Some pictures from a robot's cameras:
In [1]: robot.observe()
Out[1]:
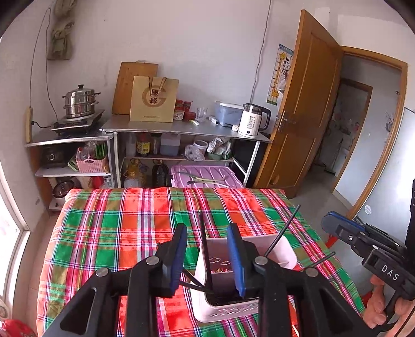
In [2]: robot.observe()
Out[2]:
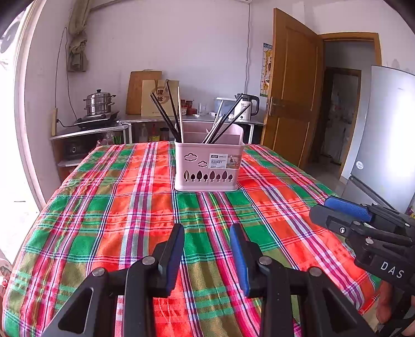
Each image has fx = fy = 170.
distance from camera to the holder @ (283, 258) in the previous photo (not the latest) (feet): 0.8
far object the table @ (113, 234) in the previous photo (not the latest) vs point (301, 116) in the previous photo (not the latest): point (301, 116) in the previous photo (not the latest)
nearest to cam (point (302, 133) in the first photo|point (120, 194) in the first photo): point (120, 194) in the first photo
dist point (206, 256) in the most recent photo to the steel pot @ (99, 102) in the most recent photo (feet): 4.7
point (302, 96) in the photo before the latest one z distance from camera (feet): 3.8
